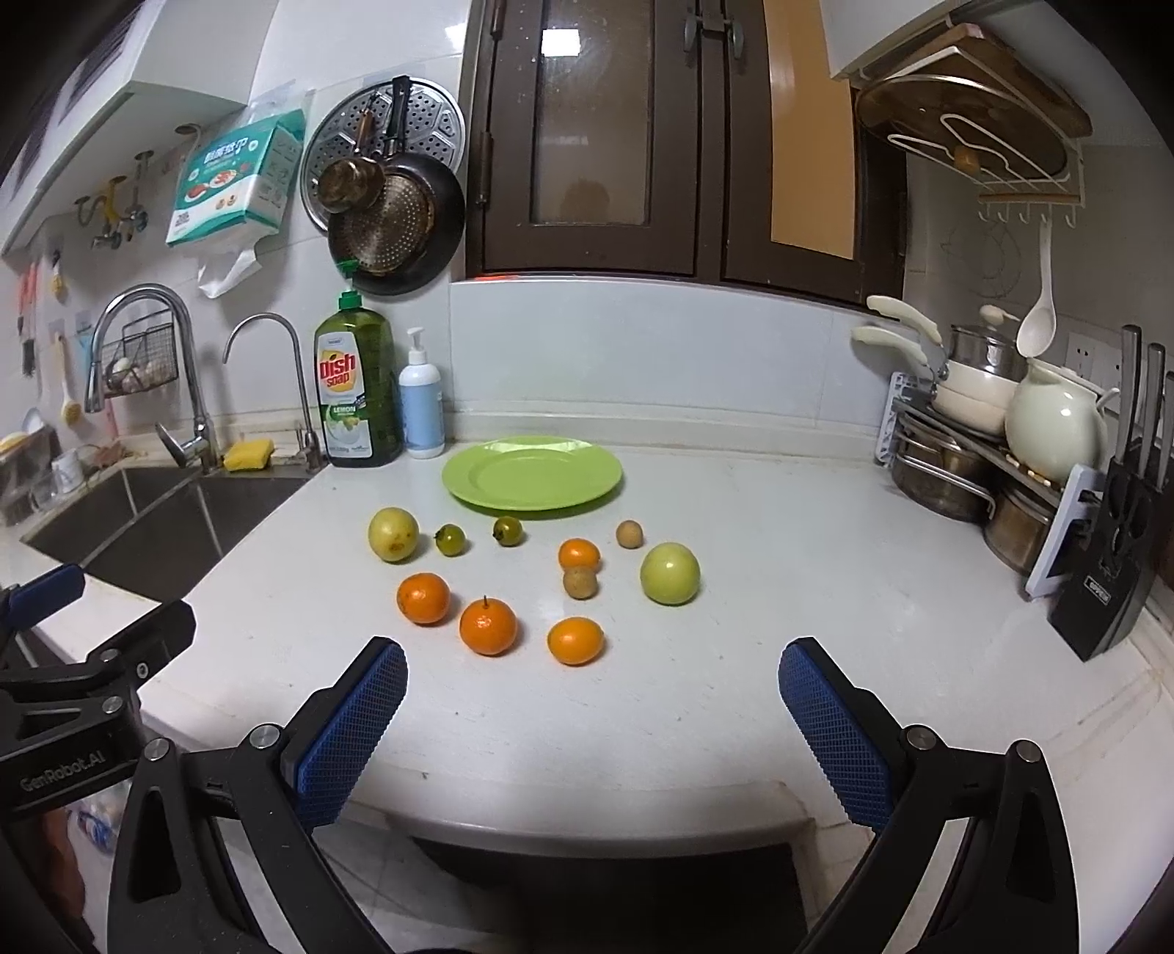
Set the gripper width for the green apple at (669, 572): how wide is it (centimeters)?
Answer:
4.9 centimeters.
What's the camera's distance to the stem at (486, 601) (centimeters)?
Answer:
30.1 centimeters.
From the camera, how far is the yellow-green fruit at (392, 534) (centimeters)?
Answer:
37.5 centimeters.
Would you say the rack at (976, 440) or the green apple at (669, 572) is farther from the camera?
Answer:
The rack.
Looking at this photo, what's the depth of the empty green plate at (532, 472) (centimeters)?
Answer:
57.8 centimeters.
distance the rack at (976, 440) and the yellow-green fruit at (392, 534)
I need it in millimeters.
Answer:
716 millimeters.
